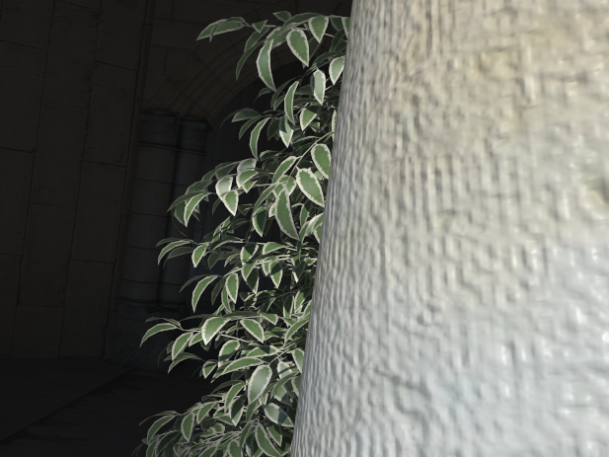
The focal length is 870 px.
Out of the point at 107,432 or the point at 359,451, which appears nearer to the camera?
the point at 359,451

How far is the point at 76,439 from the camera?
4.12 meters

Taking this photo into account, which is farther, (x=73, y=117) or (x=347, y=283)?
(x=73, y=117)

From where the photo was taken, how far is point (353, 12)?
271 mm

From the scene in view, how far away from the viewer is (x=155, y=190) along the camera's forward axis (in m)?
5.94

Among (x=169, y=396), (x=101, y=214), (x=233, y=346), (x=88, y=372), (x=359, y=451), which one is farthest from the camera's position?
(x=101, y=214)

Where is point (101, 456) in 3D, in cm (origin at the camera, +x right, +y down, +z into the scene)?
(-91, 103, 392)

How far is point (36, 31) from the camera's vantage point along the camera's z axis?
5.66m

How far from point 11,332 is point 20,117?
140 centimetres

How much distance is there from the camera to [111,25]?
595 cm

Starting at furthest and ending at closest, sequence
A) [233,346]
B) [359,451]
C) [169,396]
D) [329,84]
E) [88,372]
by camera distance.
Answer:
[329,84] → [88,372] → [169,396] → [233,346] → [359,451]

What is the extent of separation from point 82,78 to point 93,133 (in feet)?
1.23

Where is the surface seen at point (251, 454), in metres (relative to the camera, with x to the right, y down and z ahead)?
(-0.08, 0.35, 1.36)

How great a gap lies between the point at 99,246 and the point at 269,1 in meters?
2.05

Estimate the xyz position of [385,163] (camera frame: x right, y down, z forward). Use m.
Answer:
(0.02, -0.02, 0.23)

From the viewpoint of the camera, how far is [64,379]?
534 cm

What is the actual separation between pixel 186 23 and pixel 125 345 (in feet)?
7.35

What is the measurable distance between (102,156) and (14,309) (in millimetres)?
1181

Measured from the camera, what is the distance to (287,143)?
4.31 ft

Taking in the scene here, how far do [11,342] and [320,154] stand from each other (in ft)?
16.5

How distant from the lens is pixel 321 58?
135cm

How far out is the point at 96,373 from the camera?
5634mm

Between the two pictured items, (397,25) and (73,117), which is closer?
(397,25)
